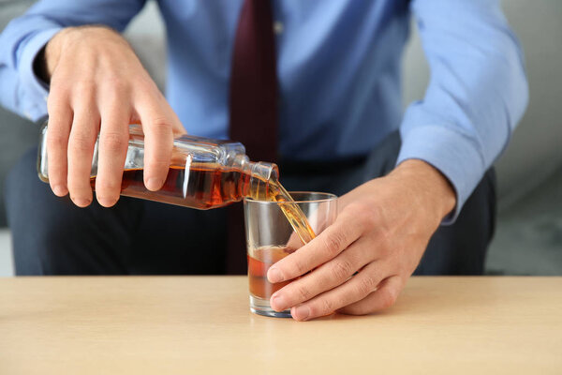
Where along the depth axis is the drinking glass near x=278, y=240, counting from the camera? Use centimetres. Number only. 74.0
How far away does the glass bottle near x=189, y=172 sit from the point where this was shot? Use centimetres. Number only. 76.0
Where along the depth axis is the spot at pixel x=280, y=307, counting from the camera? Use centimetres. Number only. 74.7
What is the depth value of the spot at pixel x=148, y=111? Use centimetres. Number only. 76.0
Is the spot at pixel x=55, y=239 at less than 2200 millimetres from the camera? yes
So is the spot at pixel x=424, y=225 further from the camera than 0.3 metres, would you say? yes
